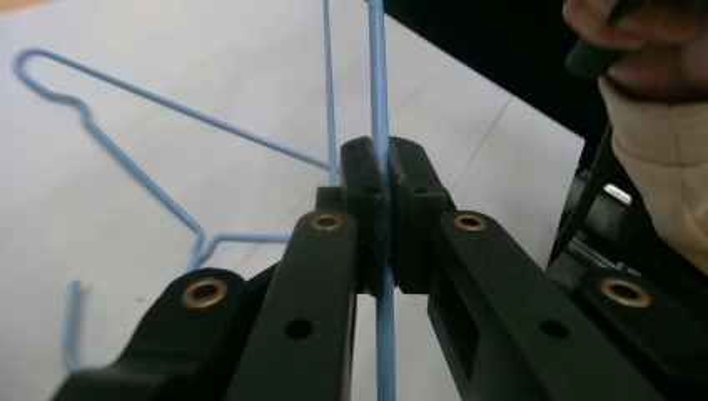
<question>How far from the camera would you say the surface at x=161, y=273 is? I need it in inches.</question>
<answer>8.9 inches</answer>
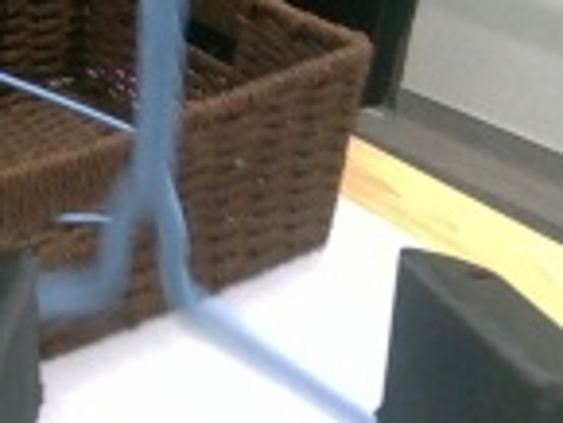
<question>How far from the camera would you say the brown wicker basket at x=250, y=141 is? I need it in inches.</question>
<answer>15.8 inches</answer>
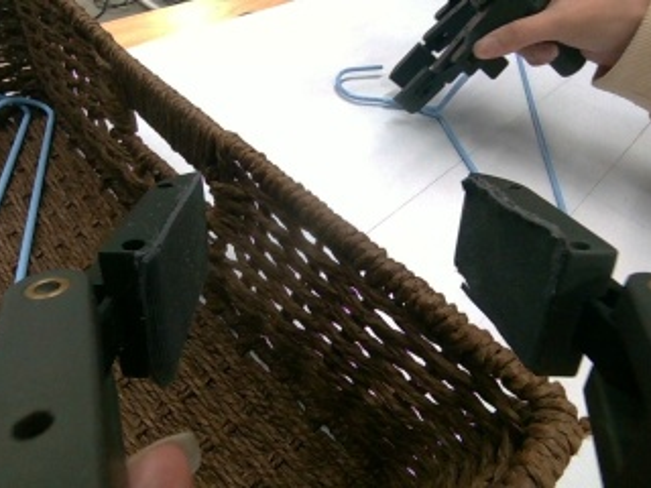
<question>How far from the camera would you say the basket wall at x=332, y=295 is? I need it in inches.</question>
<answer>6.4 inches</answer>
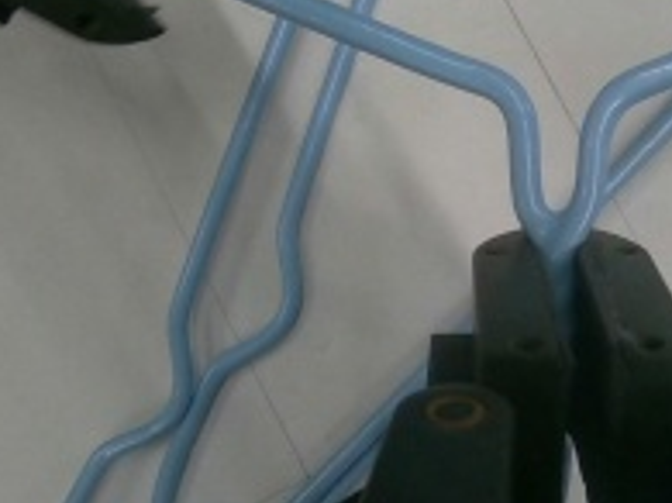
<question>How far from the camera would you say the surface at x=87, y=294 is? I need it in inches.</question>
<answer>7.5 inches</answer>
